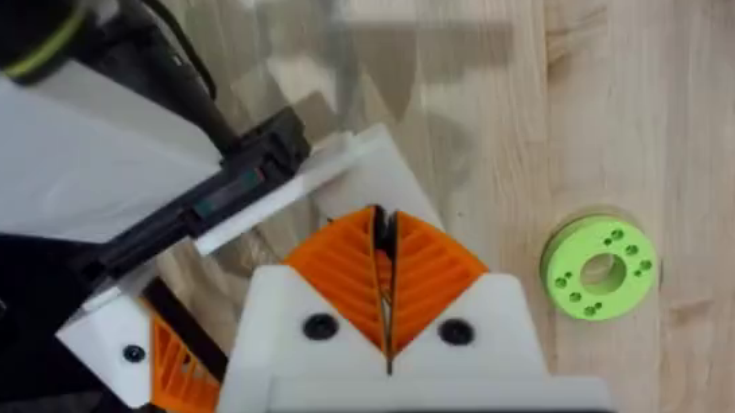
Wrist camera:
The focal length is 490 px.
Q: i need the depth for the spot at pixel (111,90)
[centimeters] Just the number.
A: 14.1
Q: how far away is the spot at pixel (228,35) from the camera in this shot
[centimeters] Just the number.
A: 35.2
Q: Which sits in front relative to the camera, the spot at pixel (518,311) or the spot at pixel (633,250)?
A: spot at pixel (518,311)
